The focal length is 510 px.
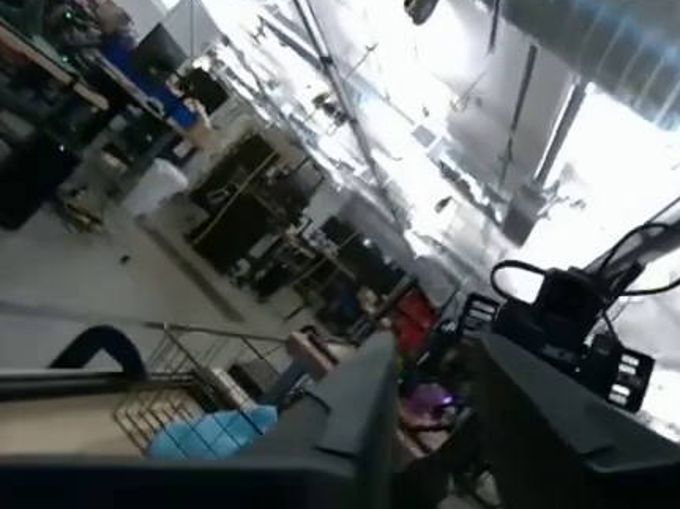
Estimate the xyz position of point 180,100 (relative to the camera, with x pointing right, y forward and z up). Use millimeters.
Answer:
(-1488, 5055, 1460)

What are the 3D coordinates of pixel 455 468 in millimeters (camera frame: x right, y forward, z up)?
(169, 725, -315)

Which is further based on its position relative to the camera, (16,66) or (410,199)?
(410,199)

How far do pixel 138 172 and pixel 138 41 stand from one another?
144.7 cm

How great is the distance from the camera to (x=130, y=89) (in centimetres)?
404.5

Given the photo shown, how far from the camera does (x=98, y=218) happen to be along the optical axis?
4.31 m

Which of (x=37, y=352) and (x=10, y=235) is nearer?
(x=37, y=352)

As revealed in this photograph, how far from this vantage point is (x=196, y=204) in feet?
19.89

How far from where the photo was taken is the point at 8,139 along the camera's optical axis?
3.58m

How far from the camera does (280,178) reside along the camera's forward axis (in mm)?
5810

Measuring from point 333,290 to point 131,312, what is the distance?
2.62 meters

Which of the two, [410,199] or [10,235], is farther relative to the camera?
[410,199]

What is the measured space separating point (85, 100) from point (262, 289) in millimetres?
2769

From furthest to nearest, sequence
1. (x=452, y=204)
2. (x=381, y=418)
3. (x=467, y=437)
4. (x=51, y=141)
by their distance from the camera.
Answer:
1. (x=452, y=204)
2. (x=51, y=141)
3. (x=467, y=437)
4. (x=381, y=418)

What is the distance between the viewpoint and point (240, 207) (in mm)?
5857

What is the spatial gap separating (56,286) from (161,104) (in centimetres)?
230.6

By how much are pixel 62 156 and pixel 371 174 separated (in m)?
3.19

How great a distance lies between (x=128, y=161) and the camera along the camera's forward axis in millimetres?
5437

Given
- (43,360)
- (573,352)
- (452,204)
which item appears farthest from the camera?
(452,204)

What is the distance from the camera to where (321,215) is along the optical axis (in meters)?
5.73

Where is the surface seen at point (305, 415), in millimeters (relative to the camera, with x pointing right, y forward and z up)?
(-4, 69, -22)

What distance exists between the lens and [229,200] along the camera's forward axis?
5.87m

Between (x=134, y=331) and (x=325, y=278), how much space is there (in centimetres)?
276.6
